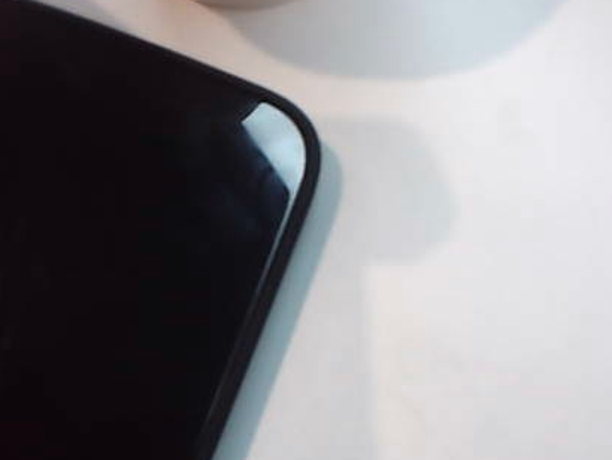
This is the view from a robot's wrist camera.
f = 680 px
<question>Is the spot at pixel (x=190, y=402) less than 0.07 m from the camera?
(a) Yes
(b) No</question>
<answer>b</answer>
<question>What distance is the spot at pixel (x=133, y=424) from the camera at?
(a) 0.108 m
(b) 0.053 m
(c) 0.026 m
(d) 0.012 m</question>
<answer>a</answer>
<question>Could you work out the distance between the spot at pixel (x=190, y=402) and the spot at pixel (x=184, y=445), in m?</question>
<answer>0.007 m.</answer>
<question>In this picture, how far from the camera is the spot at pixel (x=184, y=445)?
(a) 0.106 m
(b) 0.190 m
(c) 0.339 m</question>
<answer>a</answer>
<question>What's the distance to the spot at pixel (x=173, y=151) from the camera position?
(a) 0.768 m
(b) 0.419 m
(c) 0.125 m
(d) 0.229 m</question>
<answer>c</answer>
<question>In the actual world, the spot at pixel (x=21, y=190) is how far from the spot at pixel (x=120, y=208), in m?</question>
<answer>0.020 m.</answer>
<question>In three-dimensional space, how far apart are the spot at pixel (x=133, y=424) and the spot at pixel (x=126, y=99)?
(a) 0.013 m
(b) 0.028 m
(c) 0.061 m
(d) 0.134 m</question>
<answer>c</answer>
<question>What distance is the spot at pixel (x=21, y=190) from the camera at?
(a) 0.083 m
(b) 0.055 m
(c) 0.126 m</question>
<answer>c</answer>
